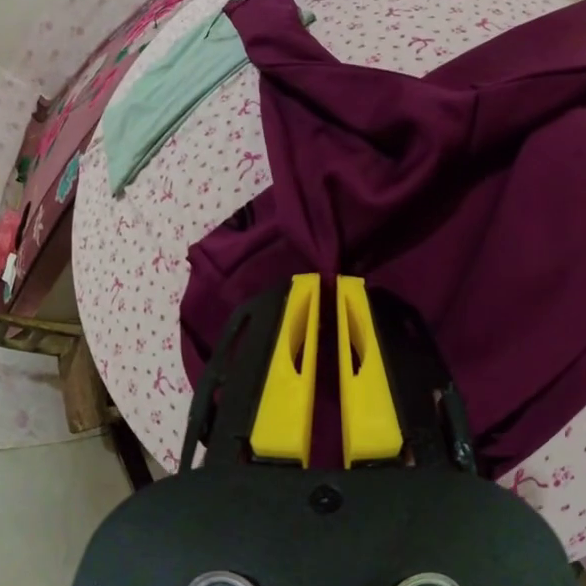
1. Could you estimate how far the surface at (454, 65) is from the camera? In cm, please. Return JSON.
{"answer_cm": 15.5}
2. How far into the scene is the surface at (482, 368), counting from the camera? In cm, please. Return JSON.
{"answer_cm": 12.4}
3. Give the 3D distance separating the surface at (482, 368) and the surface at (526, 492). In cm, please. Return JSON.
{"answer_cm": 10.3}
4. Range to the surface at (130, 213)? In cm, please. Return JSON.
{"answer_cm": 31.3}
